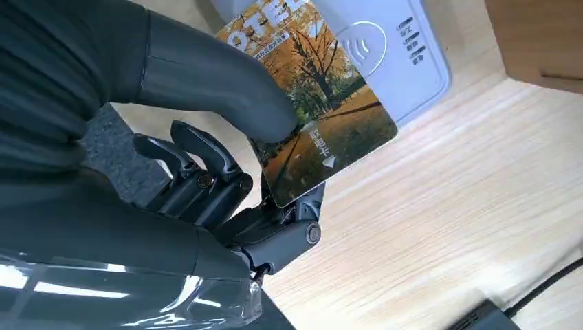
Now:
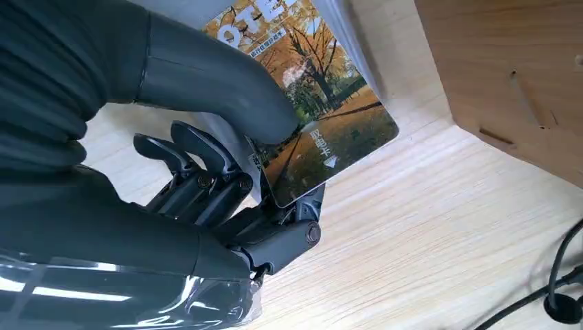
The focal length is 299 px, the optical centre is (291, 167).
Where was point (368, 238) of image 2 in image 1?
[422, 202]
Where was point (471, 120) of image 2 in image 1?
[530, 69]
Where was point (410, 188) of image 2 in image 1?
[463, 147]
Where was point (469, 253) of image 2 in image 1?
[521, 213]
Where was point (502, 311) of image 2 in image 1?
[557, 274]
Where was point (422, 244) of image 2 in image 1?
[475, 205]
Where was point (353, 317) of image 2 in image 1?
[406, 285]
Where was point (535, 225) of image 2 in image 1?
out of view
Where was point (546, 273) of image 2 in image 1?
out of view
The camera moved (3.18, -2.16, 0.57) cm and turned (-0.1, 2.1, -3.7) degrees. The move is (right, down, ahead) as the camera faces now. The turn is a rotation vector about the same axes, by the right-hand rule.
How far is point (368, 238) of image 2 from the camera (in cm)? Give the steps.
Match in image 1: (422, 202)
Lens distortion: small
With the camera's turn undone = (422, 202) rotated by (0.1, -2.1, 3.7) degrees = (407, 209)
Disparity in x = 407 - 368 = 39 px
Pixels from centre = 407 - 291 = 116 px
Depth = (focal length * move right - pixels from centre * move ahead) / disparity = (299 * 3.18 - 116 * 0.57) / 39 = (950.82 - 66.12) / 39 = 884.7 / 39 = 22.7 cm
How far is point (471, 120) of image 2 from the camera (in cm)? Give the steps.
Match in image 1: (530, 69)
Lens distortion: small
With the camera's turn undone = (530, 69) rotated by (0.1, -2.1, 3.7) degrees = (518, 86)
Disparity in x = 518 - 471 = 47 px
Pixels from centre = 518 - 291 = 227 px
Depth = (focal length * move right - pixels from centre * move ahead) / disparity = (299 * 3.18 - 227 * 0.57) / 47 = (950.82 - 129.39) / 47 = 821.43 / 47 = 17.5 cm
